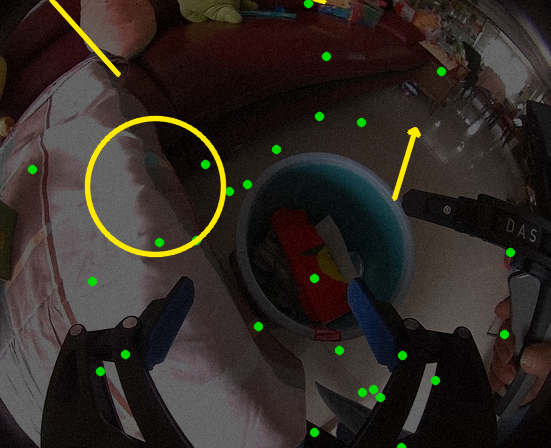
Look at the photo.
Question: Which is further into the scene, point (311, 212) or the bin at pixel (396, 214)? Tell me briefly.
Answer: Point (311, 212), I'd say.

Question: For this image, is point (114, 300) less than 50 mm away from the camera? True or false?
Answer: False.

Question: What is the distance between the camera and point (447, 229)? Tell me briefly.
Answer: Roughly 768 mm.

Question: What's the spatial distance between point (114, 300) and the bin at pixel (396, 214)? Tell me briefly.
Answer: Approximately 336 mm.

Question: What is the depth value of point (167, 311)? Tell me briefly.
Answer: About 79 mm.

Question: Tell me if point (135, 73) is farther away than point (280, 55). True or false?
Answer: False.

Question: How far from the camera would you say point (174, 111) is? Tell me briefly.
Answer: Its depth is about 352 mm.

